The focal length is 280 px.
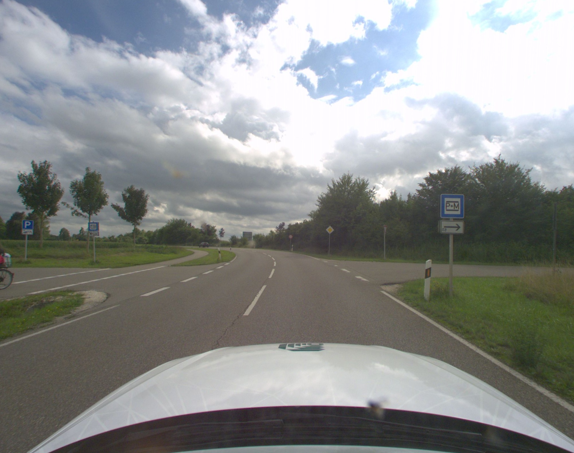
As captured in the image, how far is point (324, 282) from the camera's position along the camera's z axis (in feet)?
32.4

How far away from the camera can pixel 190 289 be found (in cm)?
918

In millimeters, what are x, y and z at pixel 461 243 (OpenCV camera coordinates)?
(14317, 1383, 21940)

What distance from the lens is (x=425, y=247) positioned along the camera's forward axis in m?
22.7

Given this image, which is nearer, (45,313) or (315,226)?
(45,313)

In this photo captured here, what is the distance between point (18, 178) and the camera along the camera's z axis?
22585 mm

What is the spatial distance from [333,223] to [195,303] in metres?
26.2

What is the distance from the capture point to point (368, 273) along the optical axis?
488 inches

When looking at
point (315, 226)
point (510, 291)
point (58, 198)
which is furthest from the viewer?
point (315, 226)

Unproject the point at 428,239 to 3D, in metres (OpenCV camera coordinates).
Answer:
(13.09, 1.24, 24.80)

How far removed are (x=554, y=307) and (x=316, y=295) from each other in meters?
5.38

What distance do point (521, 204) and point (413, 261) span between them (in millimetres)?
11174

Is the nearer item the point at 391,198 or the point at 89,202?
the point at 89,202

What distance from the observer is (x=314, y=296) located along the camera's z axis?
743 cm

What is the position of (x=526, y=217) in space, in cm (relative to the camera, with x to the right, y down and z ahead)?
(1760, -63, 1951)

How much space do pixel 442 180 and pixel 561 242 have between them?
379 inches

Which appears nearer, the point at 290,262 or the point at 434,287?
the point at 434,287

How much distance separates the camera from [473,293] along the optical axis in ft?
24.2

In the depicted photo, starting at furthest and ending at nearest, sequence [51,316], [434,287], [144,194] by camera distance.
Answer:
[144,194]
[434,287]
[51,316]

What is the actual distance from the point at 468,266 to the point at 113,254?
28617mm

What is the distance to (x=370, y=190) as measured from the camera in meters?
32.7

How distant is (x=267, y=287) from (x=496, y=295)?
6.64 m

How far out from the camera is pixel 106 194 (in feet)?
75.9
